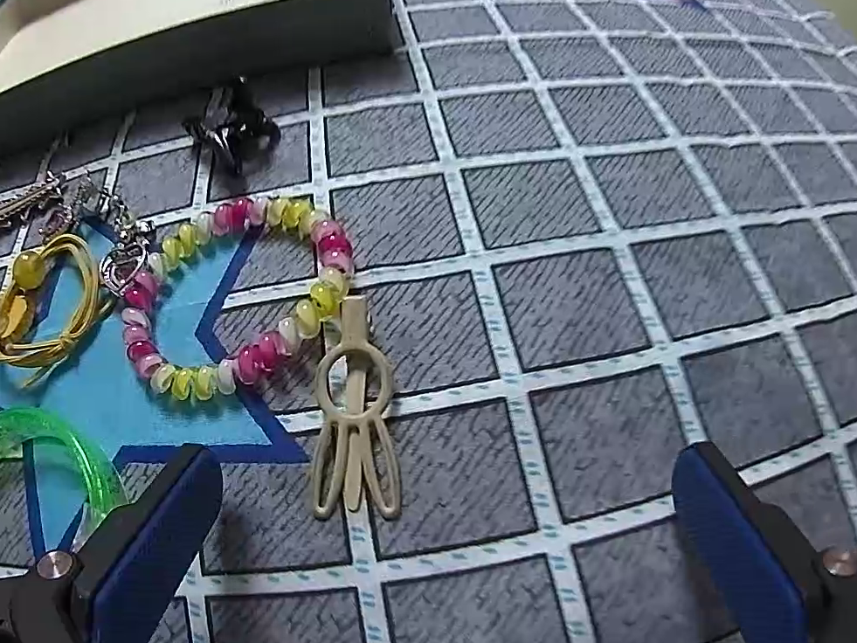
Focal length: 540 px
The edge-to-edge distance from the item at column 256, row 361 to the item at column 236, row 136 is 0.012 m.
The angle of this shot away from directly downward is 30°.
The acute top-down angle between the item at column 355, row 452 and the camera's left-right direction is 89°.
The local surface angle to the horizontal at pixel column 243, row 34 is 90°.
